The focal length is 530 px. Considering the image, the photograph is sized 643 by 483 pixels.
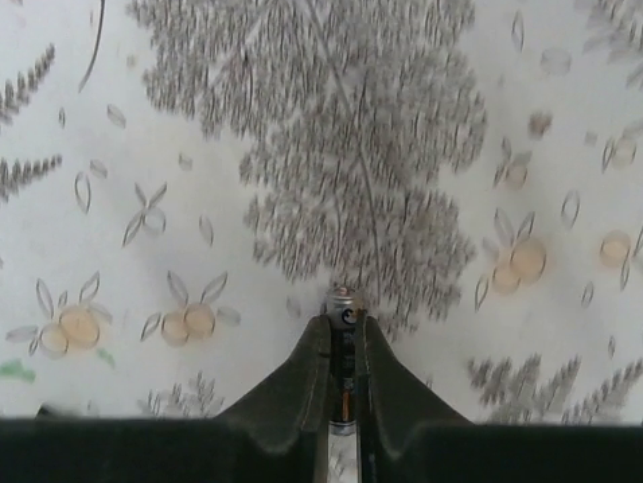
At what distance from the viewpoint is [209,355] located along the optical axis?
15.9 cm

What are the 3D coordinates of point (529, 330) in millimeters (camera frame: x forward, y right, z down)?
(149, 60, 26)

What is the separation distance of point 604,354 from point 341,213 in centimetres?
8.8

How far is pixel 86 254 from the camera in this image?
154 mm

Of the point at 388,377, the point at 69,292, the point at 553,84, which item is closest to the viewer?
the point at 388,377

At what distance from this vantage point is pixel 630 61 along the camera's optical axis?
5.10 inches

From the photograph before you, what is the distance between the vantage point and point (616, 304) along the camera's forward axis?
145 mm

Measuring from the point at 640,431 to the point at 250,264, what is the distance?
0.411 feet

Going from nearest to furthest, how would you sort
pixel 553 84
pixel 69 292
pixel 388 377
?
1. pixel 388 377
2. pixel 553 84
3. pixel 69 292

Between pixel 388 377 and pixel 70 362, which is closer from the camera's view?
pixel 388 377

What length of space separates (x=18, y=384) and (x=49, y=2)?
112 millimetres

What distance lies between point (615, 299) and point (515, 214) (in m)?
0.039

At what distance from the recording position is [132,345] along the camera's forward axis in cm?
16.0

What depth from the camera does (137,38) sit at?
13.9cm

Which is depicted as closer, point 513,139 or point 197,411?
point 513,139

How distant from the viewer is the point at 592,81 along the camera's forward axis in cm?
13.2

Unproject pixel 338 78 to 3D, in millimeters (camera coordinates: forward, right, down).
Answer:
(137, 4, -42)

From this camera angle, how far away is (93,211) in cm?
15.1

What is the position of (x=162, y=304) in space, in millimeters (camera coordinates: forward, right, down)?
(156, -46, 19)

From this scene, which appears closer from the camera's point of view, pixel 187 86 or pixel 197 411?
pixel 187 86

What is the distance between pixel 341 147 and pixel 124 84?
5.9 centimetres

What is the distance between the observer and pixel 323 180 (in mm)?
144
